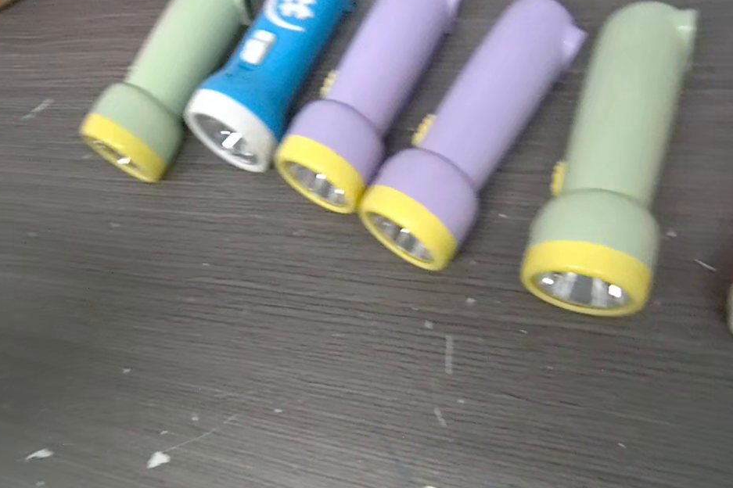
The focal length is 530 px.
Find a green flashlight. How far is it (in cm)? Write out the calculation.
Location: (591, 246)
Edges: (580, 312), (634, 3)
Size in the image = sqrt((634 - 580)**2 + (312 - 3)**2) = 314 px
Physical size ~ 12.1 cm
Distance from the camera = focal length * physical size / size in the image = 530 * 12.1 / 314 = 20.4 cm
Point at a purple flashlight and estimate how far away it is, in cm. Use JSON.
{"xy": [419, 207], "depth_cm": 21.2}
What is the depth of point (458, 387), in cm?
23.4
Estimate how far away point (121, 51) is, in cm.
35.6
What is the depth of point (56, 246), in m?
0.33
